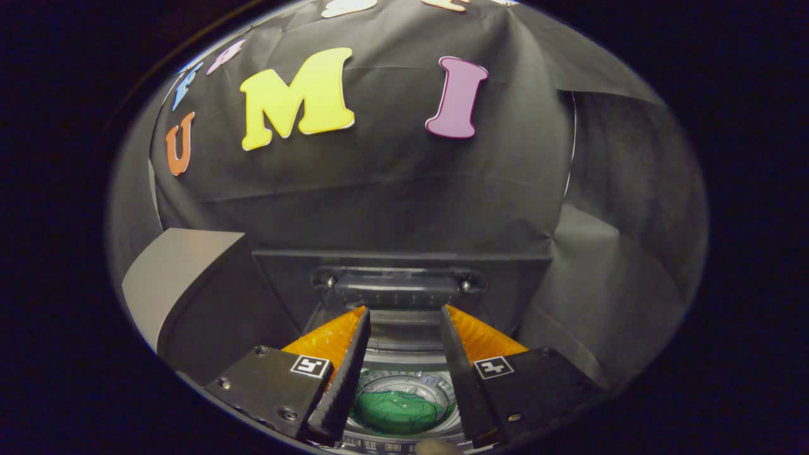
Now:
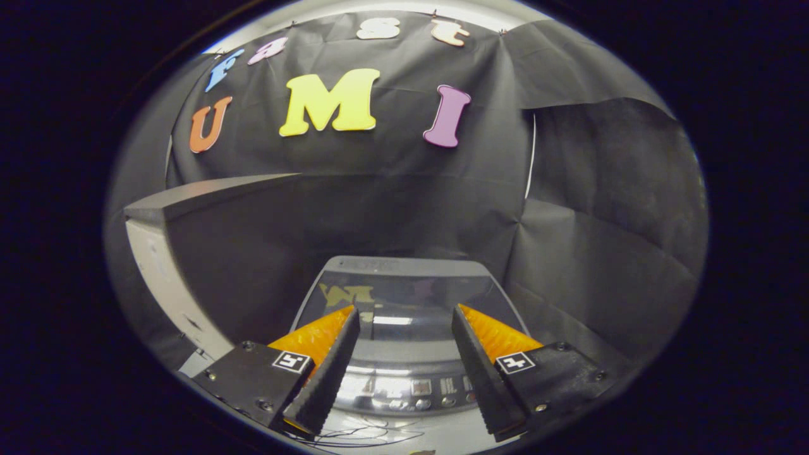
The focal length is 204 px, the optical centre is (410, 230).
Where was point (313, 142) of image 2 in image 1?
[282, 152]
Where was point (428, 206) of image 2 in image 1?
[439, 217]
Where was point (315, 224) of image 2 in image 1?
[307, 243]
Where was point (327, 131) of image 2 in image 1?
[295, 136]
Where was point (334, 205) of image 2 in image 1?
[324, 223]
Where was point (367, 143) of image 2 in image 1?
[350, 145]
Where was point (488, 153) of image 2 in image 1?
[515, 146]
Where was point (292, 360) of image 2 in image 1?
on the gripper
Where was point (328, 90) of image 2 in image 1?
[287, 84]
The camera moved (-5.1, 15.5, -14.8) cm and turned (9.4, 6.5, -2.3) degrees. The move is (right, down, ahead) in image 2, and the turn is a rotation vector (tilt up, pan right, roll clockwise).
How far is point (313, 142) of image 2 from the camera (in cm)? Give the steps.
Same point in image 1: (282, 152)
Lens distortion: too large to triangulate
Estimated depth ≈ 58.5 cm
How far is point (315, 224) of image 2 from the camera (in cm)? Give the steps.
Same point in image 1: (307, 243)
Lens distortion: too large to triangulate
Estimated depth ≈ 69.2 cm
